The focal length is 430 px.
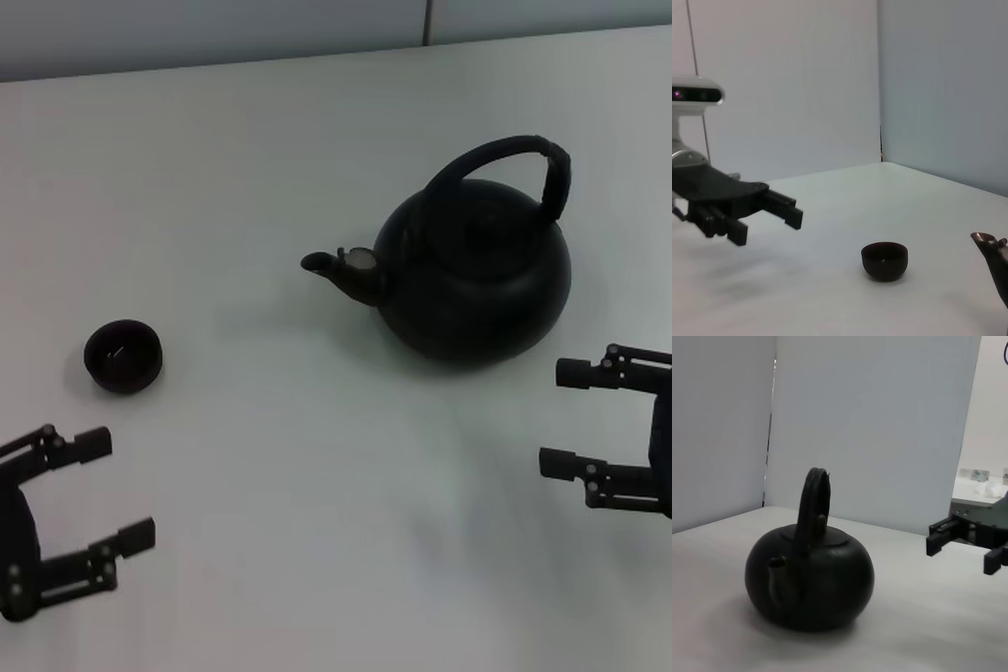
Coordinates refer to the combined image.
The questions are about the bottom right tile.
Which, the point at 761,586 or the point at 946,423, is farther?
the point at 946,423

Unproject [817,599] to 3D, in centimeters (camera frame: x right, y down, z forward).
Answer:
(-2.1, 8.7, 38.7)

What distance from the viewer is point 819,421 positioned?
34.38 inches

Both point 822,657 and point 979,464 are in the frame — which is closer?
point 822,657

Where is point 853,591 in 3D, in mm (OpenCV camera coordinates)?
(12, 83, 407)

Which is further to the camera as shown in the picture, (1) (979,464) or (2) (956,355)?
(1) (979,464)

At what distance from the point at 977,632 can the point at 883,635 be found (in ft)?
0.35

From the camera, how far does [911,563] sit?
661 millimetres

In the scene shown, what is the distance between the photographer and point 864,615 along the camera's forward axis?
467 millimetres

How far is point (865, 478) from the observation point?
868mm

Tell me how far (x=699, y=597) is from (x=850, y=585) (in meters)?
0.17

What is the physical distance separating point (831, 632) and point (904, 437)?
1.636 feet

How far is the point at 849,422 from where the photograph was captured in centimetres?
85.4

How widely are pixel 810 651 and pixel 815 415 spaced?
583mm

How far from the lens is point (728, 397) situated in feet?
2.44

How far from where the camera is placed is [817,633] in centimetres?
41.5

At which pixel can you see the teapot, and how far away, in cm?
(811, 581), 38.5 cm

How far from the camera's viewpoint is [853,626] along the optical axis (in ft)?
1.44
